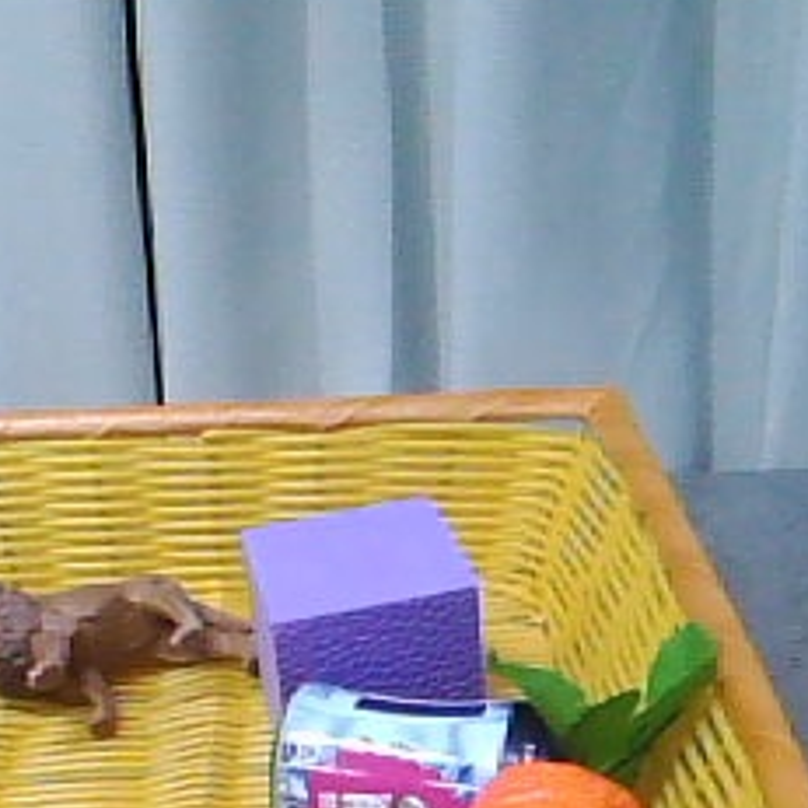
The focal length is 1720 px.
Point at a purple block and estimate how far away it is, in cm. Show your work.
Pixel: (365, 596)
Endpoints: (258, 626), (479, 594)
Apparent size = sqrt((479 - 258)**2 + (626 - 594)**2) = 223 px
Actual size ~ 6.2 cm
Distance from the camera = focal length * actual size / apparent size = 1720 * 6.2 / 223 = 47.8 cm
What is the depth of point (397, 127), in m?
0.699
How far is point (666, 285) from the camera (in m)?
0.722
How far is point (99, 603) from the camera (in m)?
0.548
